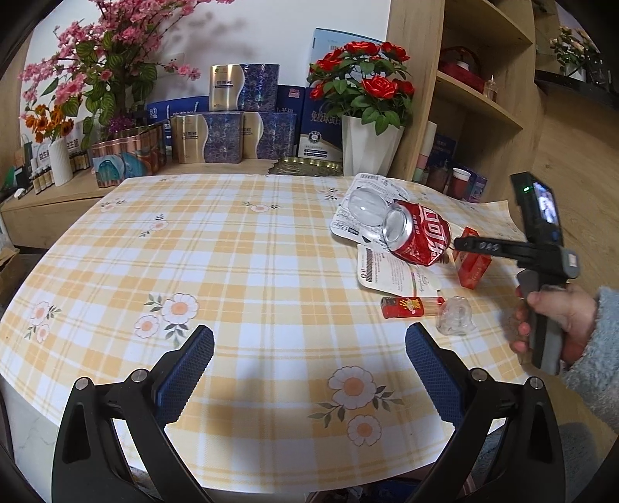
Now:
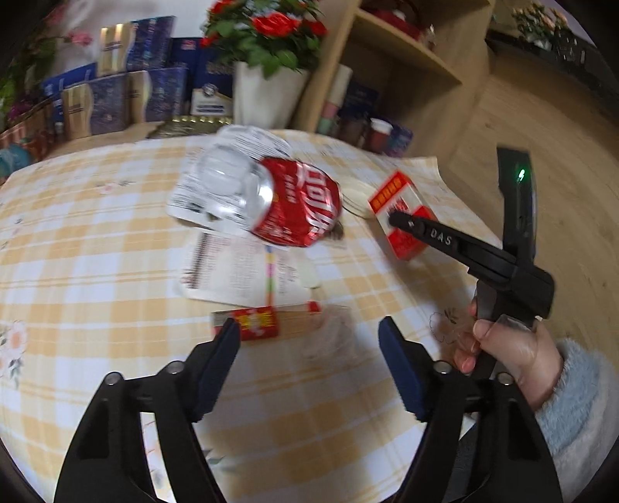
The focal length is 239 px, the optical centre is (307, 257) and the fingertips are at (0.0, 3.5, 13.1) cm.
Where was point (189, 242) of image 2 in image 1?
[361, 253]
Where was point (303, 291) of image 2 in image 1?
[433, 291]
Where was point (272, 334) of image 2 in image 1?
[420, 313]
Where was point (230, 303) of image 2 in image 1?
[392, 293]
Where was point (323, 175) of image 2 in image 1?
[437, 215]
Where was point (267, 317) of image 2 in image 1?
[417, 302]
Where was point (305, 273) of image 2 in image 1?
[432, 280]
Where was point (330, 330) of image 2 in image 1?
[453, 313]
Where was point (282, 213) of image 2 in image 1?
[414, 240]
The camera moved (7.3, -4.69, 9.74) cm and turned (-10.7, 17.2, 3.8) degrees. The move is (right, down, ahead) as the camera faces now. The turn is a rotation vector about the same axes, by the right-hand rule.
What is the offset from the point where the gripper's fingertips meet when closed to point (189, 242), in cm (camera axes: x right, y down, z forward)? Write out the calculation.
Match in image 1: (361, 253)
Lens distortion: too large to triangulate
Depth ≈ 17.9 cm
Right of the camera ≈ -9.8 cm
Down from the camera ≈ -1.2 cm
Offset = (right, down, depth) - fingertips = (-9.8, -1.2, 17.9) - (0.0, 3.5, 13.1) = (-9.8, -4.7, 4.8) cm
Between the fingers? no
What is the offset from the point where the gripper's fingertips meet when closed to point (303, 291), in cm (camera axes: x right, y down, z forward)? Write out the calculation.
Match in image 1: (433, 291)
Lens distortion: too large to triangulate
Depth ≈ 19.9 cm
Right of the camera = (x - centre x) · depth / focal length = (303 - 307) · 19.9 / 239 = -0.3 cm
Down from the camera = (y - centre y) · depth / focal length = (291 - 257) · 19.9 / 239 = 2.8 cm
Offset = (right, down, depth) - fingertips = (-0.3, 2.8, 19.9) - (0.0, 3.5, 13.1) = (-0.3, -0.7, 6.8) cm
Between the fingers? no
